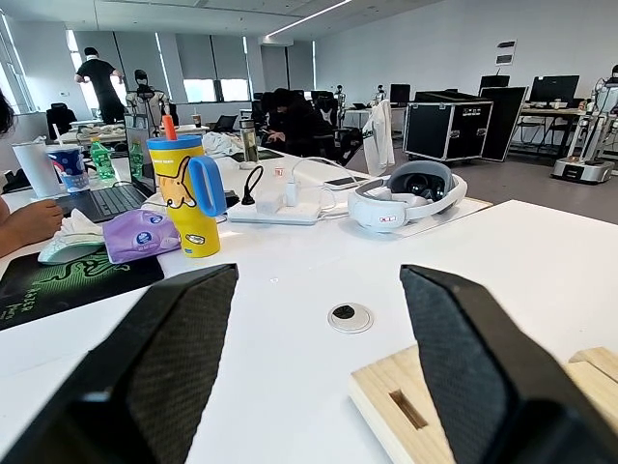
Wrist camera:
The estimated depth of the spot at pixel <448, 359> from the camera is 6.9 cm.
The estimated depth of the spot at pixel <163, 449> from the camera is 5.9 cm.
The estimated depth of the spot at pixel <6, 344> from the camera is 35.9 cm.
The estimated depth of the spot at pixel <382, 301> from the camera is 40.7 cm.
The estimated depth of the spot at pixel <141, 126> from the camera is 86.3 cm.
The estimated depth of the spot at pixel <15, 308> from the camera is 42.6 cm.
The spot at pixel <210, 233> is at a depth of 54.4 cm.
The estimated distance from the spot at pixel <210, 233> to the spot at pixel <163, 449> is 51.7 cm.
